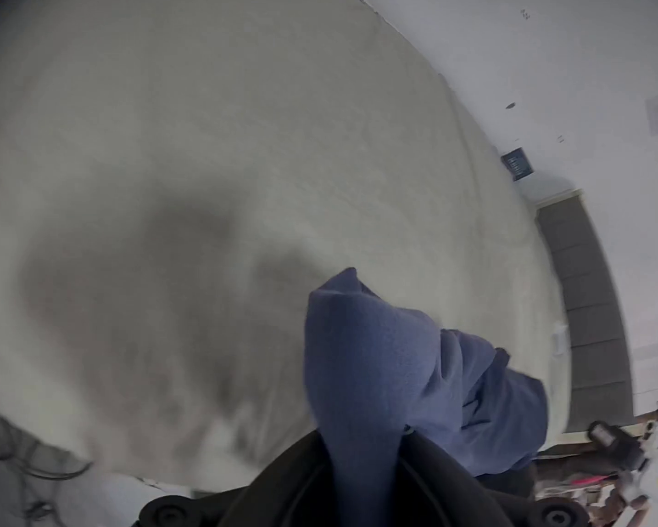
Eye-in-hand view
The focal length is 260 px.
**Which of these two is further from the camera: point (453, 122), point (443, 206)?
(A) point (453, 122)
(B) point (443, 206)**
A

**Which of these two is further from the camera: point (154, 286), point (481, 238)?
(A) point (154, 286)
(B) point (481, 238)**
B

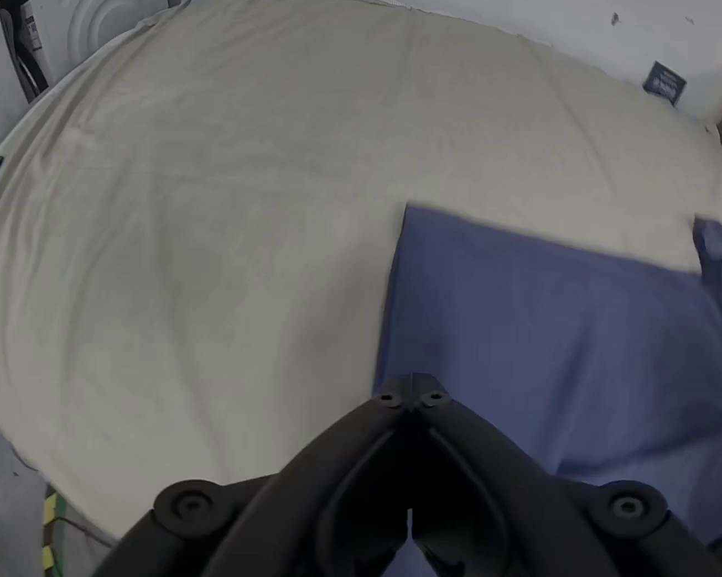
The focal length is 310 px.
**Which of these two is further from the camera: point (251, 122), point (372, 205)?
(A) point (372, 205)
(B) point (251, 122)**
B

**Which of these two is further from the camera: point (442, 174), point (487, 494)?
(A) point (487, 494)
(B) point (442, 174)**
B

